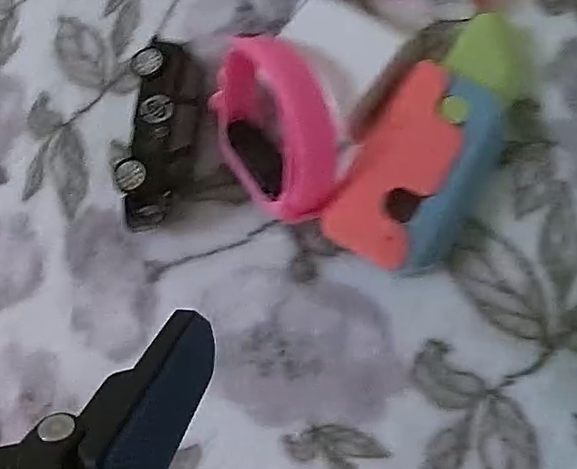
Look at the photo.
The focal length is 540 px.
In the comparison between the surface at (x=264, y=290) and the surface at (x=55, y=62), the closer to the camera is the surface at (x=264, y=290).
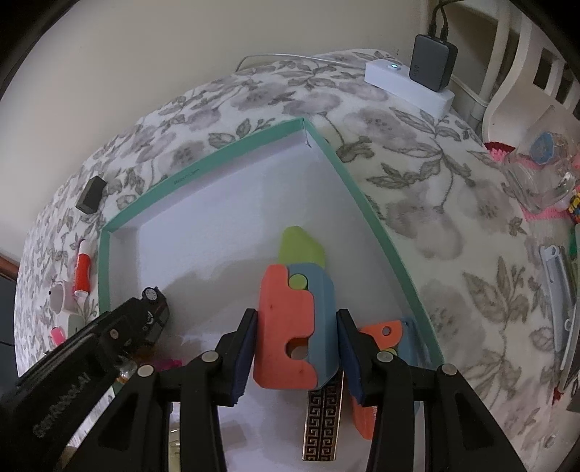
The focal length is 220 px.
In the comparison between the surface at (x=227, y=323) and the surface at (x=120, y=366), the closer to the camera is the surface at (x=120, y=366).
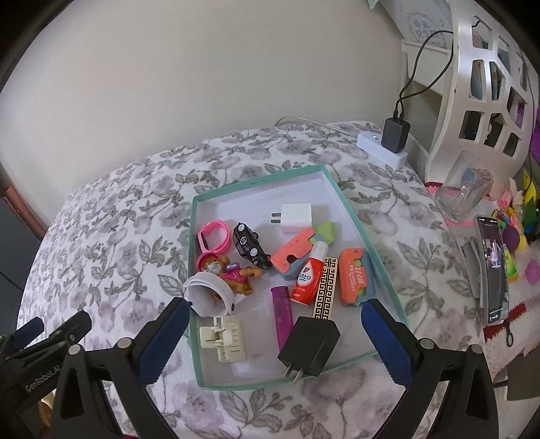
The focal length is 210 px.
In the comparison between the surface at (x=200, y=258) and the surface at (x=373, y=212), the closer to the camera is the surface at (x=200, y=258).
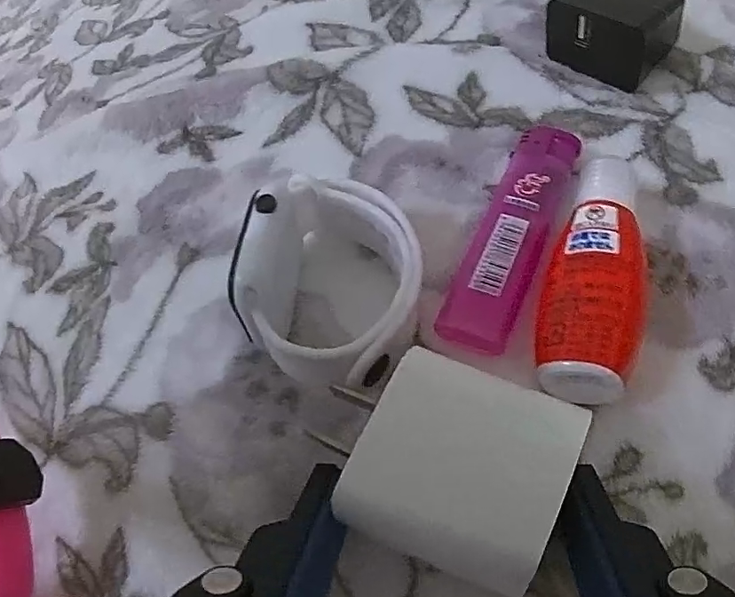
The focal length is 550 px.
In the comparison between the surface at (x=357, y=1) and the surface at (x=331, y=331), the closer to the camera is the surface at (x=331, y=331).
